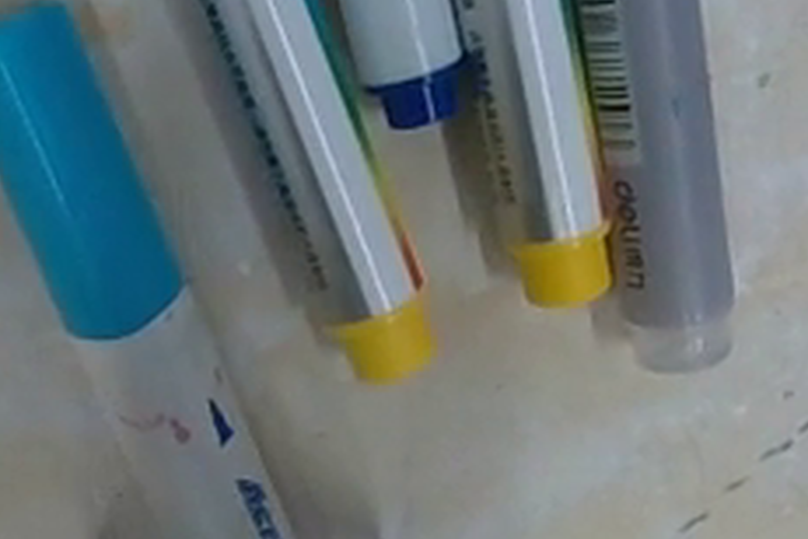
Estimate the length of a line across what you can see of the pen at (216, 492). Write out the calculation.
True size ≈ 1.3 cm
Endpoints: (155, 520), (264, 472)
Size in the image = √((264 - 155)² + (520 - 472)²) = 119 px
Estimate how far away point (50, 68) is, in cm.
12.3
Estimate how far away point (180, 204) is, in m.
0.137
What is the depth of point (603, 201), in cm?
13.4
